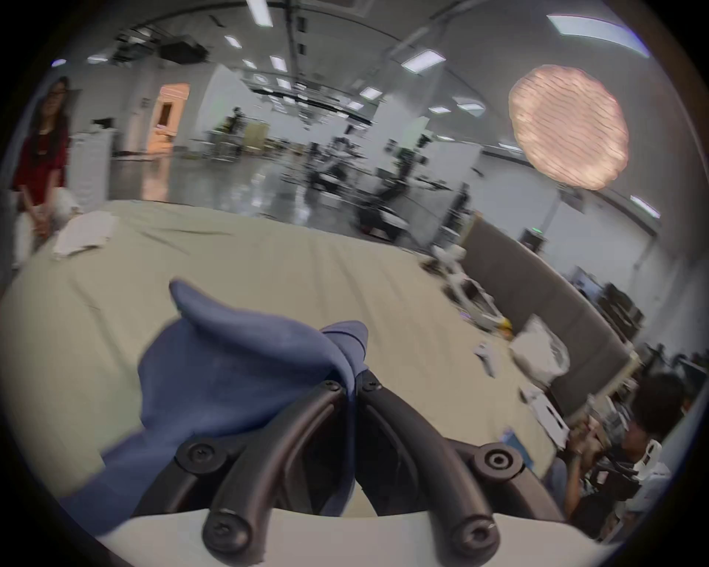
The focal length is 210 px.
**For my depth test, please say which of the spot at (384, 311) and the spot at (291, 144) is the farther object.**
the spot at (291, 144)

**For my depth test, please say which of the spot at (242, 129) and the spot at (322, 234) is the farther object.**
the spot at (242, 129)

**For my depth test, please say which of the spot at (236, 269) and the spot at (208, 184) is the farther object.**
the spot at (208, 184)

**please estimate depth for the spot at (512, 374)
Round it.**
about 53 centimetres

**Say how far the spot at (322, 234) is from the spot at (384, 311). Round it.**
about 45 centimetres

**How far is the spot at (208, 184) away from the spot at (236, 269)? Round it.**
about 309 centimetres

